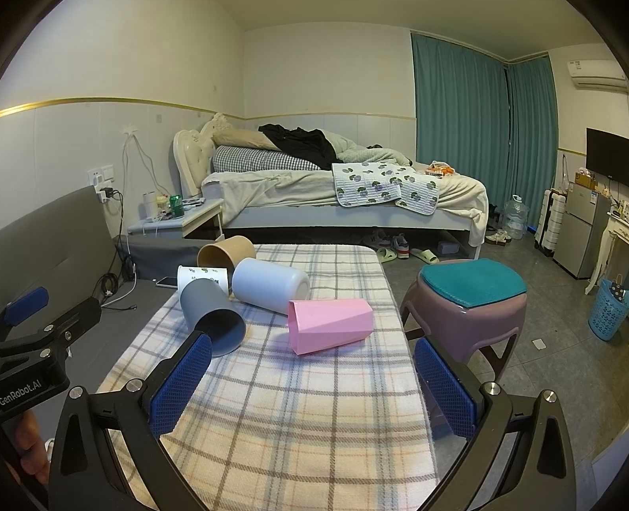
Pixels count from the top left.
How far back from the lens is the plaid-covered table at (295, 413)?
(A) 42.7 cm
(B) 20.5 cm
(B) 20.5 cm
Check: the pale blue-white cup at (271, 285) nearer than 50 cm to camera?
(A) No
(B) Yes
(B) Yes
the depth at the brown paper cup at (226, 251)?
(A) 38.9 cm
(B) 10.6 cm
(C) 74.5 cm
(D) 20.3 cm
(A) 38.9 cm
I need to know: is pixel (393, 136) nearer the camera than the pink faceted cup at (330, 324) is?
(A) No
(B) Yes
(A) No
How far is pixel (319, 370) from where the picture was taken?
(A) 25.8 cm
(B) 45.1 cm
(A) 25.8 cm
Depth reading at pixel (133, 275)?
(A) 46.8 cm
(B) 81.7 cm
(B) 81.7 cm
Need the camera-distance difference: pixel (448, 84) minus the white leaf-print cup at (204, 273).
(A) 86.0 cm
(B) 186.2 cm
(B) 186.2 cm
